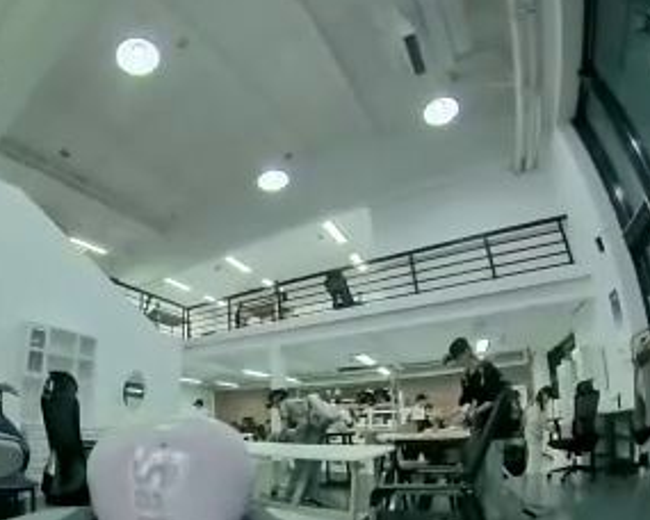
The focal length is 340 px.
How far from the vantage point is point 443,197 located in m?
6.632

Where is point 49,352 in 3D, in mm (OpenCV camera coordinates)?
(-2961, 926, 2830)

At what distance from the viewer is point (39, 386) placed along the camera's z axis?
8.467ft

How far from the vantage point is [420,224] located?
6631mm

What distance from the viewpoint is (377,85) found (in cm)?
577.9

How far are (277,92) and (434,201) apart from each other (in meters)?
3.240

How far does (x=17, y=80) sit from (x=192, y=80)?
4.239m

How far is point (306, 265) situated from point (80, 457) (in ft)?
26.625

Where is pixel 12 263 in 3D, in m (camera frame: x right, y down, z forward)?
(-3.146, -0.143, 2.604)

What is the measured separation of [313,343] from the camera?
20.491 feet

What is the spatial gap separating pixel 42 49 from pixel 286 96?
4.905 metres

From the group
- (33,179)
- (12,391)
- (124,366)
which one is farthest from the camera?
(33,179)

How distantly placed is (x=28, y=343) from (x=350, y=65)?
5.862 m

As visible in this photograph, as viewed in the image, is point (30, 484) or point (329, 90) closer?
point (30, 484)

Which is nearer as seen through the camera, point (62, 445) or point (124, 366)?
point (62, 445)

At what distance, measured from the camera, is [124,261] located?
8255mm

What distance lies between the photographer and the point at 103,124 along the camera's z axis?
4996 mm

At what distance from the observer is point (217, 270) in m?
8.919

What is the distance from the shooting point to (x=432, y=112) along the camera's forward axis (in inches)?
206.36

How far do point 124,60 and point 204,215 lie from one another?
173.93 inches

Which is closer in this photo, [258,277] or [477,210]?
[477,210]

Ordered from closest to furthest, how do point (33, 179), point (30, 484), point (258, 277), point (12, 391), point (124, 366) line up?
point (30, 484), point (12, 391), point (124, 366), point (33, 179), point (258, 277)

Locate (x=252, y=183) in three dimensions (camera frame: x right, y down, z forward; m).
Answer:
(-1.459, -1.647, 7.386)
